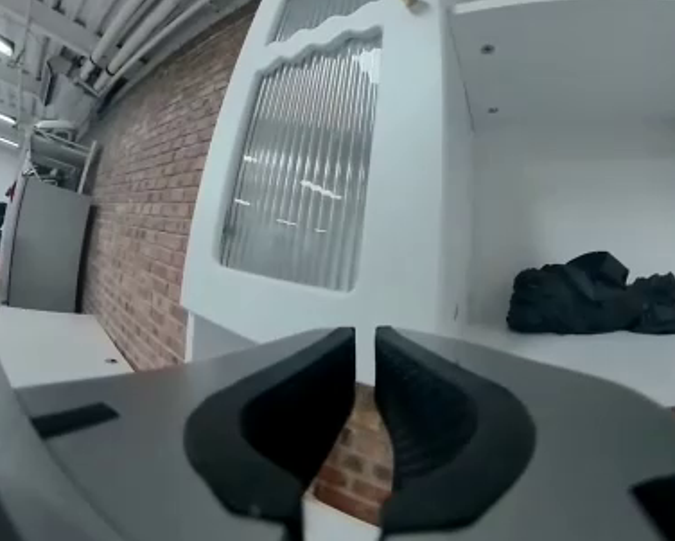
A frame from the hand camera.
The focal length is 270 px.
distance from camera to the point near [604, 293]?
=> The camera is separated from the point near [604, 293] by 0.227 metres.
I need to know which is nearer the camera, the spot at [397, 295] or the white cabinet door near [311, 180].
=> Weighing the spot at [397, 295] against the white cabinet door near [311, 180] for camera distance, the nearer is the spot at [397, 295].
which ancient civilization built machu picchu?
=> machu picchu was built by the inca.
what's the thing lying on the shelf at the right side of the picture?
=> a crumpled black fabric item
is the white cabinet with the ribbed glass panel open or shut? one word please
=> open
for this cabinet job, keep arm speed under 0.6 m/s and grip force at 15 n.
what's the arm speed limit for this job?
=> the arm speed limit is 0.6 m/s.
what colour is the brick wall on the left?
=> the brick wall is reddish brown.
